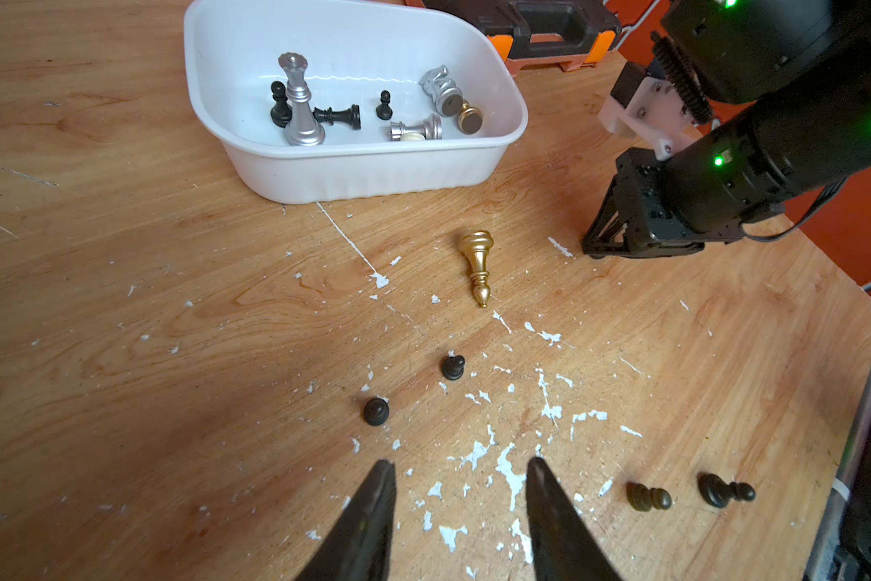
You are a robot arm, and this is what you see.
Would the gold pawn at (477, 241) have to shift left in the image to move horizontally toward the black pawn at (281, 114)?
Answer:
yes
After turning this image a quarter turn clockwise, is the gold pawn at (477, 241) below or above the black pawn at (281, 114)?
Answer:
below
